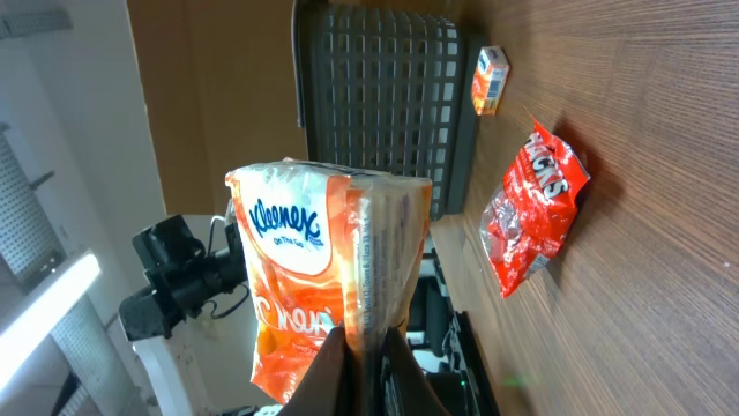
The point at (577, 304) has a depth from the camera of 312 millimeters.
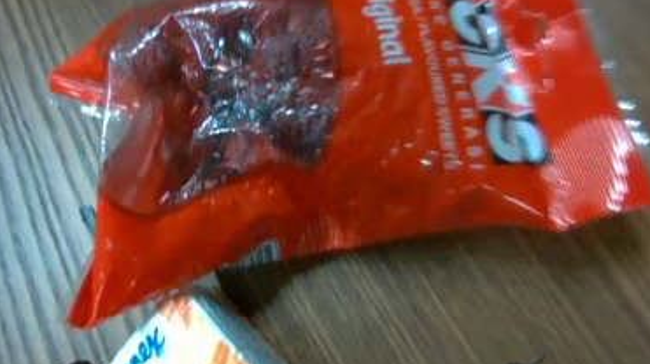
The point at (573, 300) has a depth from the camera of 165 millimeters.
